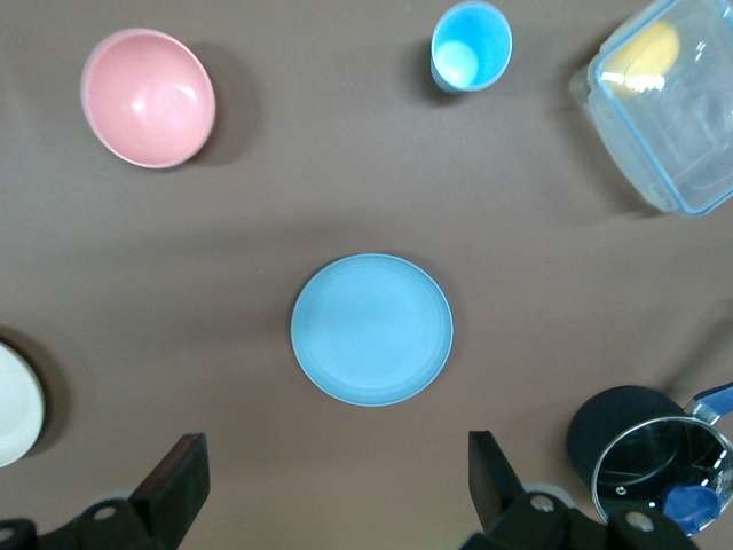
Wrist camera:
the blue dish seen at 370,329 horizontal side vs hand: right
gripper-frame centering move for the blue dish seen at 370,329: right: 2 cm and down: 6 cm
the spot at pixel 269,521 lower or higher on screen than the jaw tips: lower
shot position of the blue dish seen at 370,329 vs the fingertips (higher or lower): higher
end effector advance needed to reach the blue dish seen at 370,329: 40 cm
